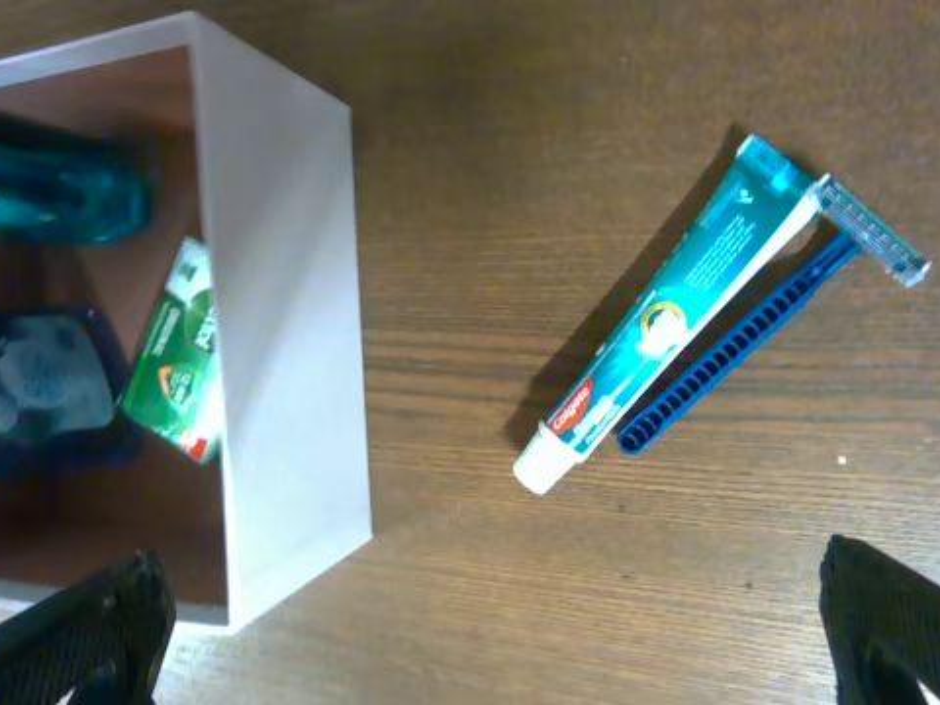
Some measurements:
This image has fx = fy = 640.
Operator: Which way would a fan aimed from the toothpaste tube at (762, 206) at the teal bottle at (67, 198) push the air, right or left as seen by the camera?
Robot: left
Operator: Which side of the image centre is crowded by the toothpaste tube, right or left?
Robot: right
